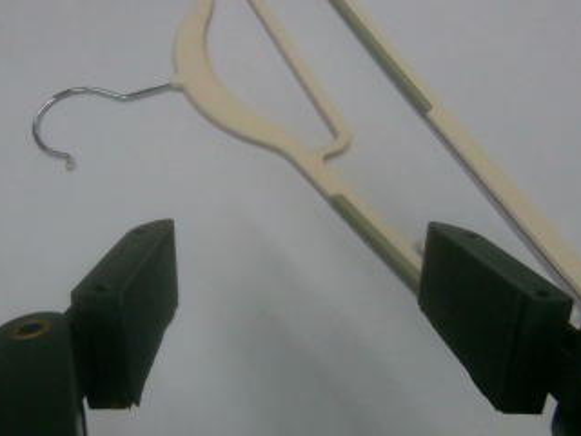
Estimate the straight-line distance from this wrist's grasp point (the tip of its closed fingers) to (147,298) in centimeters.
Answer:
4.7

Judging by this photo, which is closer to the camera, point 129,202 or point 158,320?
point 158,320

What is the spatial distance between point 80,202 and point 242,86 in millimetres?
108

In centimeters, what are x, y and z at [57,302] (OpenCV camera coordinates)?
(-10.0, 3.6, 16.2)

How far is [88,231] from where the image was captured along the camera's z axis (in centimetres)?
17.7

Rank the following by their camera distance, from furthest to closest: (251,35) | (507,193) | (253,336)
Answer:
(251,35)
(507,193)
(253,336)

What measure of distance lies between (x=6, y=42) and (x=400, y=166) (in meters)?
0.24

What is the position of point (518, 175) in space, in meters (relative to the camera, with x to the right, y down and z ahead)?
(0.118, -0.022, 0.214)

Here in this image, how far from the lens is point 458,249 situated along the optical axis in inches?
3.44

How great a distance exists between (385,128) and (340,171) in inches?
1.57

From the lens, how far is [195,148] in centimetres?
20.3

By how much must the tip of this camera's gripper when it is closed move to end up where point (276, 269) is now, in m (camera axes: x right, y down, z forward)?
(-0.007, 0.017, 0.065)

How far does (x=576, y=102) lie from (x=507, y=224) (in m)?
0.10

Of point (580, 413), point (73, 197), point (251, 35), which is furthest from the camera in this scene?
point (251, 35)

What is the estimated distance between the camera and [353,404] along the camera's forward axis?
0.513ft

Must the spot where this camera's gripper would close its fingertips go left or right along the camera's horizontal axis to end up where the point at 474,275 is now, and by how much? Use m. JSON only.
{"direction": "right", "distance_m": 0.036}

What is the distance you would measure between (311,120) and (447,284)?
0.478 feet

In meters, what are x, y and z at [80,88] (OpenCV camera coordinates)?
(-0.118, -0.073, 0.213)

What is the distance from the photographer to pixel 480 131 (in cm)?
22.4

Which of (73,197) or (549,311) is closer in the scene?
(549,311)

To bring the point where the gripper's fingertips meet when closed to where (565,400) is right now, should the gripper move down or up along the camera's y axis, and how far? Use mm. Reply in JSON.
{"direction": "down", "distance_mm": 23}

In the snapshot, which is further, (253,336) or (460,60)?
(460,60)

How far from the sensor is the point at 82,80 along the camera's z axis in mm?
216

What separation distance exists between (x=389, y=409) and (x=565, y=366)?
102 millimetres

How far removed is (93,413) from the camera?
144mm

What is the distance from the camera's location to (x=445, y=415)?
0.16 meters

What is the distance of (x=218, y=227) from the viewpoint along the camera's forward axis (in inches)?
7.25
